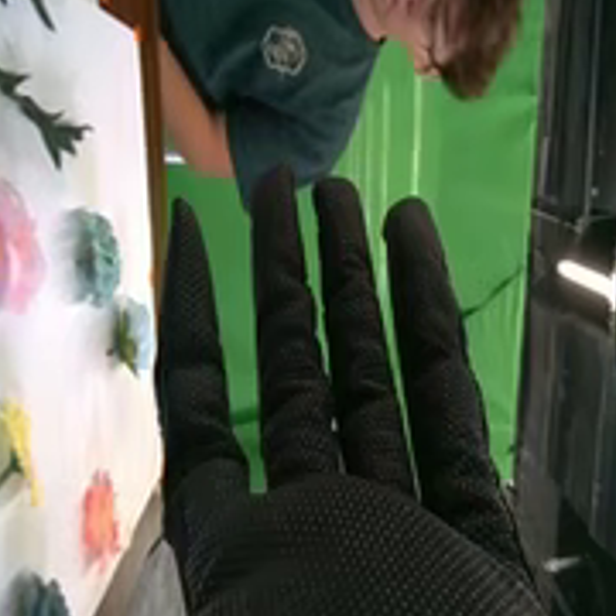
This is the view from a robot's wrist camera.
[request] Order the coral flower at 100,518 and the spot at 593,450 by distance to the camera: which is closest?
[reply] The coral flower at 100,518.
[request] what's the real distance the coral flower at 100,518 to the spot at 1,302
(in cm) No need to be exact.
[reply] 13 cm.
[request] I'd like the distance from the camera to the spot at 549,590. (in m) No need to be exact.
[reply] 2.63 m.
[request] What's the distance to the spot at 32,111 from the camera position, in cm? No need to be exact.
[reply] 28 cm.
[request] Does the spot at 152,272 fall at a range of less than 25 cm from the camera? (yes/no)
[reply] No.
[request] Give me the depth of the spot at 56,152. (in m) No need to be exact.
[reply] 0.30 m.
